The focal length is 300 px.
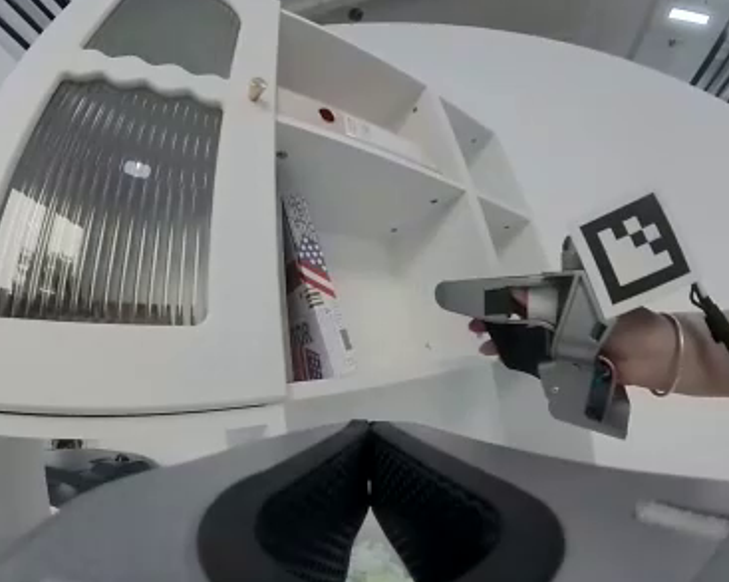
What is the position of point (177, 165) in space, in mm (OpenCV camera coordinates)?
(-174, -116, 240)

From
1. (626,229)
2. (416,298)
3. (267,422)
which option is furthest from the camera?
(416,298)

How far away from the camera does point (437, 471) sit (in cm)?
7.3

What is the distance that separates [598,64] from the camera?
3.658 ft

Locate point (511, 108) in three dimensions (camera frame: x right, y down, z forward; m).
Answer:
(0.584, -0.720, 1.005)

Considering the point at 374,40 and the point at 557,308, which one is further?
the point at 374,40

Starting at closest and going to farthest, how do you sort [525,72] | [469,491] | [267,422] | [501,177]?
1. [469,491]
2. [267,422]
3. [501,177]
4. [525,72]

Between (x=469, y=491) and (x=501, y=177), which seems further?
(x=501, y=177)

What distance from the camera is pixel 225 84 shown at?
0.286 metres

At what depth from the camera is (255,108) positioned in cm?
30.1

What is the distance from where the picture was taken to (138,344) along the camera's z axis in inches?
7.16

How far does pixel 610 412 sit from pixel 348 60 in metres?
0.727

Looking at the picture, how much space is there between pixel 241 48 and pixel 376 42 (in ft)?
4.978

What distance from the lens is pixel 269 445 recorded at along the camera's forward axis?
0.288 feet

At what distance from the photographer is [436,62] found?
3.991 ft

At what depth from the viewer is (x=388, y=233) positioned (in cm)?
68.7

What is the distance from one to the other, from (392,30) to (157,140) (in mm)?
1894

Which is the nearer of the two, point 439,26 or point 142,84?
point 142,84

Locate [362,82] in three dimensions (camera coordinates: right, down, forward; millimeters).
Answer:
(-4, -479, 603)

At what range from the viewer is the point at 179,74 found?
0.833ft

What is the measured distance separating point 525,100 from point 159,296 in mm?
1401

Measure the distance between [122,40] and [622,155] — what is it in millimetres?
1406

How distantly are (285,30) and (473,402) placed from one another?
1.001 m
